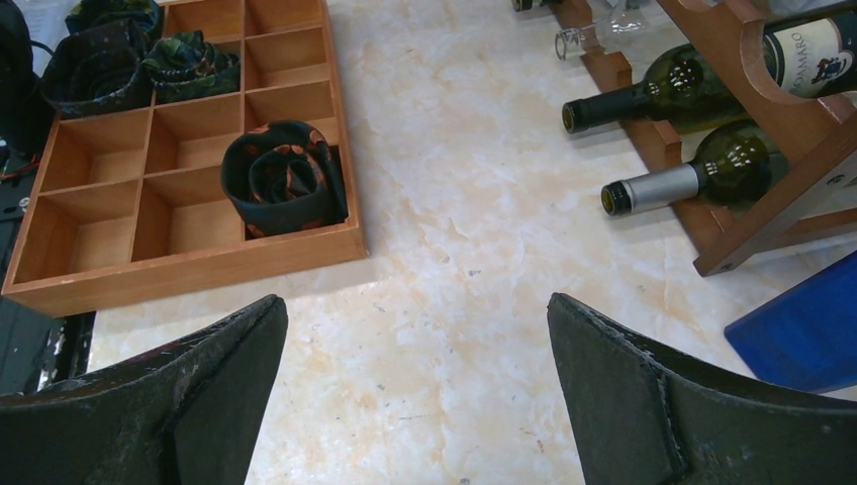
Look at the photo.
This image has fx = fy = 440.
Report the 3D vector pointing from the gripper's fingertips to the blue bottle. Axes: x right, y down, z forward. Units: mm.

(231, 26, 108)

